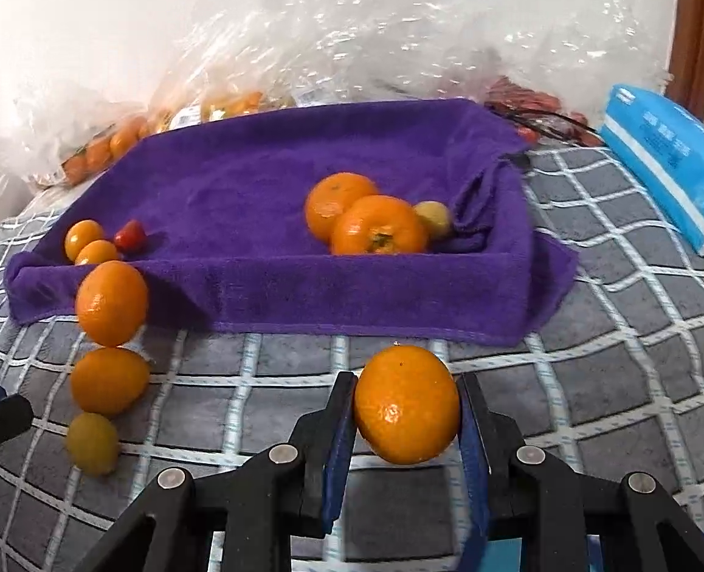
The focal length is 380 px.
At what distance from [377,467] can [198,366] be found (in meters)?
0.10

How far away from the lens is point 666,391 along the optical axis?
10.3 centimetres

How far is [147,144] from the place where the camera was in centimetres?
32.1

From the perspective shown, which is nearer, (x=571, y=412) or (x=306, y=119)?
(x=571, y=412)

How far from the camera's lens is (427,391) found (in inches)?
3.78

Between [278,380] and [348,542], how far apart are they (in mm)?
73

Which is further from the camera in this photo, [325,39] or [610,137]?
[325,39]

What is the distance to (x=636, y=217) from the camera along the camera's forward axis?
18.1cm

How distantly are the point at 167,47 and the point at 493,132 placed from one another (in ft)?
1.48

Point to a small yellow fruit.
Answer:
(434,219)

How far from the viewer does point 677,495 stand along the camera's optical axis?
79 mm

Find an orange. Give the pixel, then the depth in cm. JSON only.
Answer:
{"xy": [407, 404], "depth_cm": 9.4}

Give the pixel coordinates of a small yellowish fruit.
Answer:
(92, 444)

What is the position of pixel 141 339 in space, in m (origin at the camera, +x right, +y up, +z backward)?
(-0.115, -0.028, -0.179)

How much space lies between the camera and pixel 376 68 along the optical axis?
0.971 feet

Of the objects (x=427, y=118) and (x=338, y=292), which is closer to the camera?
(x=338, y=292)

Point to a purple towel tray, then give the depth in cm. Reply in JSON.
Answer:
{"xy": [279, 179], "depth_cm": 27.4}

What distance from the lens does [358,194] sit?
18.8cm

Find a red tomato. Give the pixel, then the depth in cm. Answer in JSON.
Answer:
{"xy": [130, 235], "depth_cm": 22.2}

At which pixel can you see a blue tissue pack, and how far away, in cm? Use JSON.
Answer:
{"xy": [692, 173], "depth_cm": 15.3}

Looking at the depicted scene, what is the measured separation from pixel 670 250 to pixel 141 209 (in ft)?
1.27

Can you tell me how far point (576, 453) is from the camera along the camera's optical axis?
0.10 metres

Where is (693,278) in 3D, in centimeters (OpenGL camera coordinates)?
(18.8, 0.5, -14.5)
